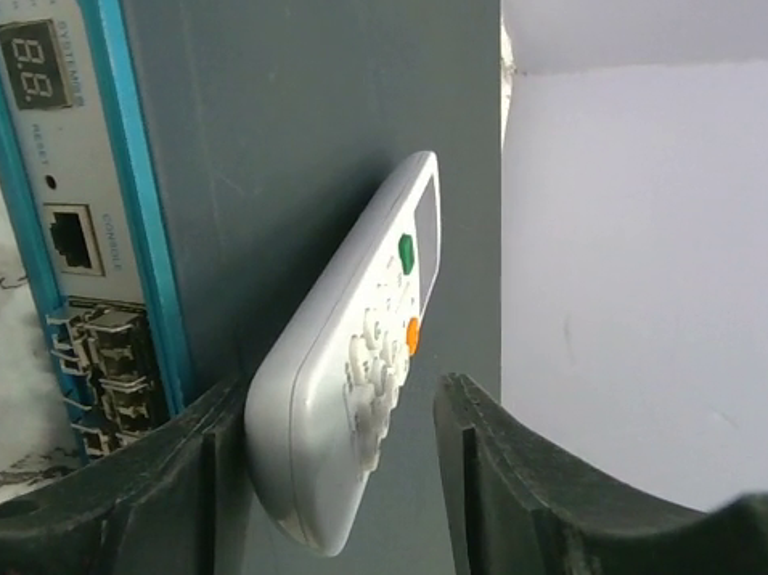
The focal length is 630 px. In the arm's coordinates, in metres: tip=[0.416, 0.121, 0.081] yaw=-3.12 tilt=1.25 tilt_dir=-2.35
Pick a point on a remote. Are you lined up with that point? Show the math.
Remote: pixel (352, 358)
Where the gripper would land if lowered vertically: (346, 388)
Gap right in the image ≈ -0.009 m
Gap up in the image ≈ 0.010 m
Image right, in the arm's axes = (cos(yaw), sin(yaw)) = (cos(-3.12), sin(-3.12)) = (-1.000, -0.022)
Image up, in the arm's axes = (-sin(yaw), cos(yaw)) = (0.022, -1.000)
Move = gap right × image right + gap up × image up = -0.009 × (-1.000, -0.022) + 0.010 × (0.022, -1.000) = (0.009, -0.010) m
Goal = tip + move = (0.416, 0.121) + (0.009, -0.010) = (0.425, 0.111) m
Distance to move = √(0.009² + (-0.010)²) = 0.013 m
Lined up (within 0.02 m)? 0.013 < 0.02, so yes
